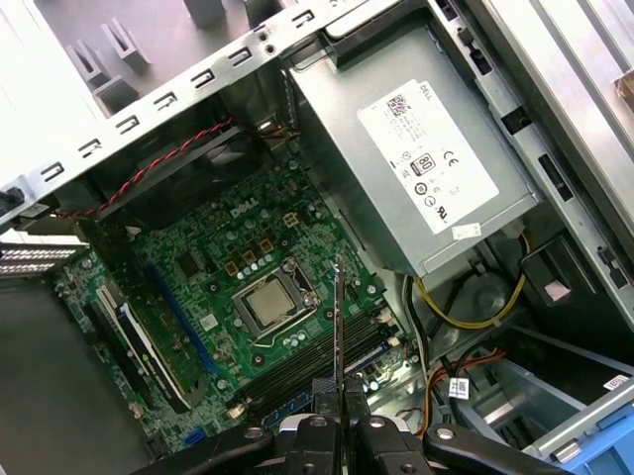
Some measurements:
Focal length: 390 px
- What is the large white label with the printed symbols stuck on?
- The metal power supply
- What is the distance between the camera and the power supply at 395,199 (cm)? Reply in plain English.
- Around 21.1 cm.
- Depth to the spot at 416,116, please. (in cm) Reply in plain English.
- 21.2 cm, roughly.
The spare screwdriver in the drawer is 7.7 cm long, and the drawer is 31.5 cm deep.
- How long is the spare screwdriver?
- The spare screwdriver is 7.7 cm long.
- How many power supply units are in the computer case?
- One
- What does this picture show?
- A robot gripper reaches into an open desktop computer case containing a green motherboard, a metal power supply, a fan and cables.
